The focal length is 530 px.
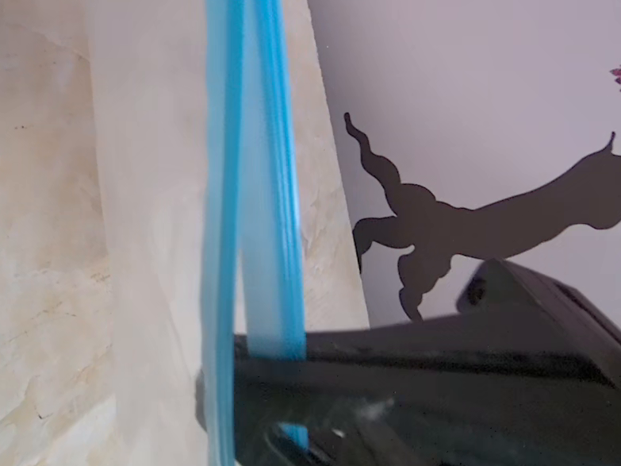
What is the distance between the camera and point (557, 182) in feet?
1.96

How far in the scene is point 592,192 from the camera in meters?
0.59

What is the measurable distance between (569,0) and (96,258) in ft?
1.57

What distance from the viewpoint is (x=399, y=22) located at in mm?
602

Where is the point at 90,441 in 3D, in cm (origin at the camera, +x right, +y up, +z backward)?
(-11.6, -10.4, -27.7)

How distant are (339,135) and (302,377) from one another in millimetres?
564

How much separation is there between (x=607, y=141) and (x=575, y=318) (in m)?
0.47

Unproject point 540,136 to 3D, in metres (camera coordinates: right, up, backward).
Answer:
(0.205, 0.092, -0.591)

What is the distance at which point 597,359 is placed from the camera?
0.14 meters

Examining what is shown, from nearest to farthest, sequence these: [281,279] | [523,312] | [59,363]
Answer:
[281,279]
[523,312]
[59,363]

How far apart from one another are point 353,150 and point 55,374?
46.8 centimetres

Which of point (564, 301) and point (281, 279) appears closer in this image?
point (281, 279)

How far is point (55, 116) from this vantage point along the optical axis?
0.26 meters

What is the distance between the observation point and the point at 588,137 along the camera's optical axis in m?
0.58

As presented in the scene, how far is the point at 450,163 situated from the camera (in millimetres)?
628

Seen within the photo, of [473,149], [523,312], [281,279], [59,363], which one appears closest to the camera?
[281,279]

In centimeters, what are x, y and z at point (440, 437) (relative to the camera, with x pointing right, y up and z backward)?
(2.1, -3.4, -11.7)

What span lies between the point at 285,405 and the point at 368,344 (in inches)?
0.87

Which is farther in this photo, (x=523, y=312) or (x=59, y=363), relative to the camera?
(x=59, y=363)

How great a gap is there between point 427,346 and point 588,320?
0.05 meters

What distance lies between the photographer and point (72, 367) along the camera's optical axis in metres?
0.27

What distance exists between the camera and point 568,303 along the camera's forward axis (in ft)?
0.54
